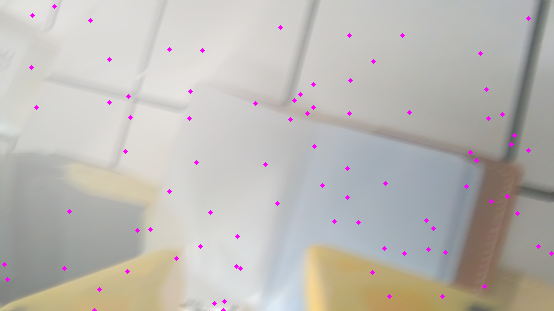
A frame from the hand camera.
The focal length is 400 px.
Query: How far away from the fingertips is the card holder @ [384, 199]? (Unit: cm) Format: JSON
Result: {"result_cm": 10.1}
